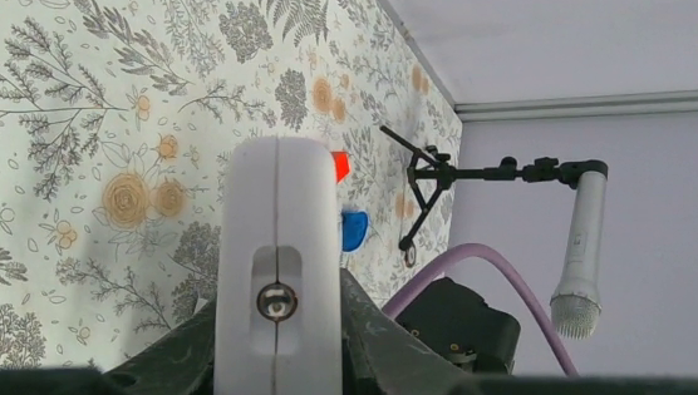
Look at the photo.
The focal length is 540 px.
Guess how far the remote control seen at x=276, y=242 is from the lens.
2.9 inches

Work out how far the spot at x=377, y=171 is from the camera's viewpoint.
28.8 inches

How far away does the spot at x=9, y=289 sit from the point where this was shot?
11.6 inches

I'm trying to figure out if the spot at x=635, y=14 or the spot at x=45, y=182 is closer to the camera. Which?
the spot at x=45, y=182

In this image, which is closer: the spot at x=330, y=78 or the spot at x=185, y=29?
the spot at x=185, y=29

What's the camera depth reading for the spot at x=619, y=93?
37.7 inches

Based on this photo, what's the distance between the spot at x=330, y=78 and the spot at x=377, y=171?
6.4 inches

